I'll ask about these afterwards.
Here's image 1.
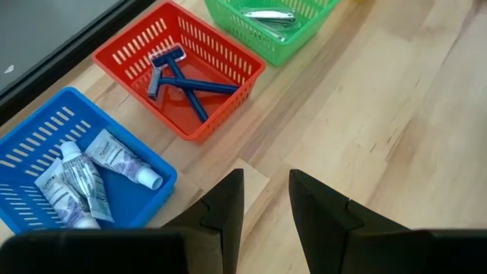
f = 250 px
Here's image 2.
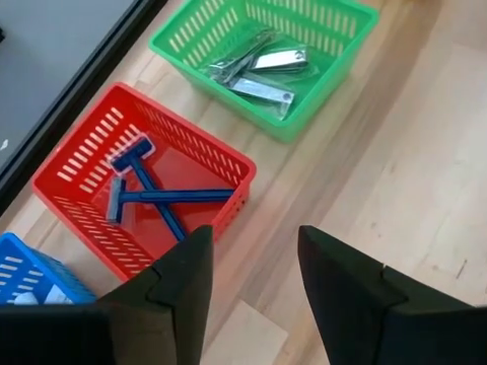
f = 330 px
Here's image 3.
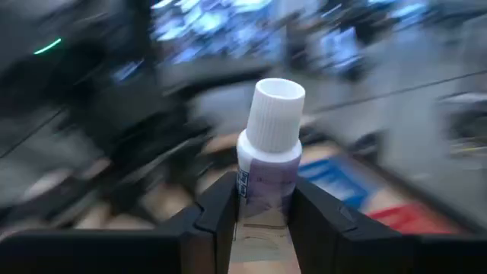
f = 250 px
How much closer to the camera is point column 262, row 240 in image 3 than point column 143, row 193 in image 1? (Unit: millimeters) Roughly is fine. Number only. 151
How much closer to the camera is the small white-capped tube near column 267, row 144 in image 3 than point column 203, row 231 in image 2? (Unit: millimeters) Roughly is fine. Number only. 21
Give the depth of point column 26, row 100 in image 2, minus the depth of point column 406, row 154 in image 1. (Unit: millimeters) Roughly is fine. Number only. 1364
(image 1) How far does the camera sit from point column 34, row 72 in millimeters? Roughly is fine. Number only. 301
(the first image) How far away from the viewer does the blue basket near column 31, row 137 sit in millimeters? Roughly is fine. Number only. 236
